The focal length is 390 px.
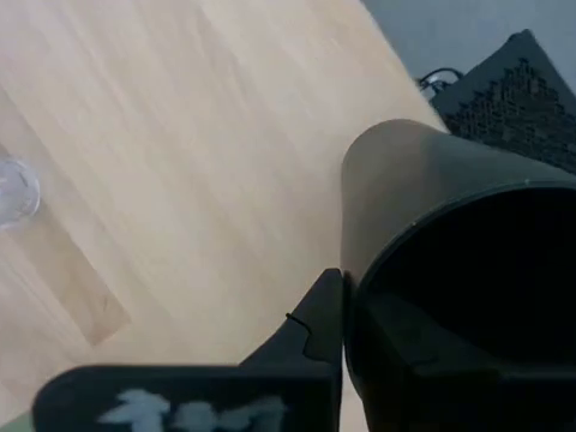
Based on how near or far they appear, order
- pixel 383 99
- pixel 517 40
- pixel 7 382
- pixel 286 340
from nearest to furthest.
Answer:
pixel 286 340
pixel 383 99
pixel 7 382
pixel 517 40

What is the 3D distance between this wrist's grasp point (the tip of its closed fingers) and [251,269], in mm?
123

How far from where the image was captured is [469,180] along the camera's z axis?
0.08 meters

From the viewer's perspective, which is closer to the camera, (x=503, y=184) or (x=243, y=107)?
(x=503, y=184)

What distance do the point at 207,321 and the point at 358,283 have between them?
0.16 metres

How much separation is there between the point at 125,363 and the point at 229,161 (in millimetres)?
269

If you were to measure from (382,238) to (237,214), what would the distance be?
0.15 meters

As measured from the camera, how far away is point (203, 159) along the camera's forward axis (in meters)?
0.22

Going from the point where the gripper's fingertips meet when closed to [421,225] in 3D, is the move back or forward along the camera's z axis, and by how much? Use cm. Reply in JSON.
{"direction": "back", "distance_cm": 3.1}

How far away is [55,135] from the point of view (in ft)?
0.74

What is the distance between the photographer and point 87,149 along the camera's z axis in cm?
22.6

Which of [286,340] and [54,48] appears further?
[54,48]

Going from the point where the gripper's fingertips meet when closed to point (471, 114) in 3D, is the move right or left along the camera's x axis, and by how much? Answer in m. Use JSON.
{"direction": "right", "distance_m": 0.287}

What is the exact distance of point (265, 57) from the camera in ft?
0.71

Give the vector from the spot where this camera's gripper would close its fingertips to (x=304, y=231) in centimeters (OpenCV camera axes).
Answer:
(-0.6, -1.0, 11.4)

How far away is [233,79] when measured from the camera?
22.0 cm

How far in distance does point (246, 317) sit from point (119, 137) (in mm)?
126

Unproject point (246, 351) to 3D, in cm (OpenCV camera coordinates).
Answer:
(-2.4, 7.9, 22.8)

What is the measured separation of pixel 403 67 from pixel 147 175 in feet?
0.52

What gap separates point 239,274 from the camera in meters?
0.23

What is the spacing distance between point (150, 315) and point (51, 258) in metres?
0.11

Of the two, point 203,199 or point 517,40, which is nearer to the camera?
point 203,199

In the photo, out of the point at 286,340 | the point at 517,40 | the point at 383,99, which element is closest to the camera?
the point at 286,340

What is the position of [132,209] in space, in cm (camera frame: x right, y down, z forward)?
(-8.9, -0.4, 22.7)

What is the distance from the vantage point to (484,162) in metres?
0.09

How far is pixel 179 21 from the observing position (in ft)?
0.72

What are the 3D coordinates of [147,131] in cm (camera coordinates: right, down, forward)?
(-8.0, -4.8, 22.4)
